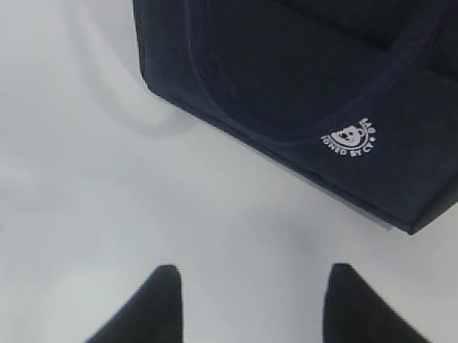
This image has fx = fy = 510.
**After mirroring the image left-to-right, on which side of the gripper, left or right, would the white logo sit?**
Left.

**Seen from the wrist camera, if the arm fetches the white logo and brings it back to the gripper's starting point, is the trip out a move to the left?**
No.

